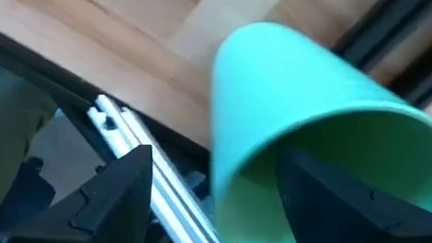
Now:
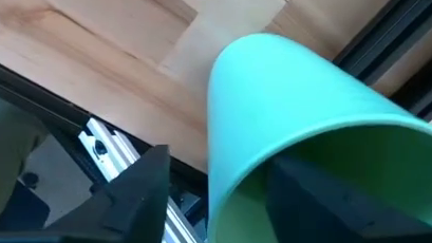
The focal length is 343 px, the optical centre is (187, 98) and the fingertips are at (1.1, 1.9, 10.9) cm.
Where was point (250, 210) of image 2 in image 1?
[254, 193]
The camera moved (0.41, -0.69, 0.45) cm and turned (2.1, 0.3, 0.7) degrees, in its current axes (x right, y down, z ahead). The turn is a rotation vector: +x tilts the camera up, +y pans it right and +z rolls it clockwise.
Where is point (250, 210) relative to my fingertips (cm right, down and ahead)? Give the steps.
In image 1: (254, 193)
Lens distortion: small
With the camera's turn undone = (254, 193) rotated by (-2.1, -0.3, -0.7) degrees = (254, 206)
Disparity in x = 254 - 250 = 4 px, too small to triangulate
Depth ≈ 13.9 cm
Right of the camera = (x - centre x) * depth / focal length = (250 - 187) * 13.9 / 343 = 2.6 cm
Down from the camera = (y - centre y) * depth / focal length = (210 - 98) * 13.9 / 343 = 4.5 cm
Offset = (right, down, depth) - fingertips = (2.6, 4.5, 13.9) - (1.1, 1.9, 10.9) = (1.5, 2.6, 3.0) cm
Between the fingers? no
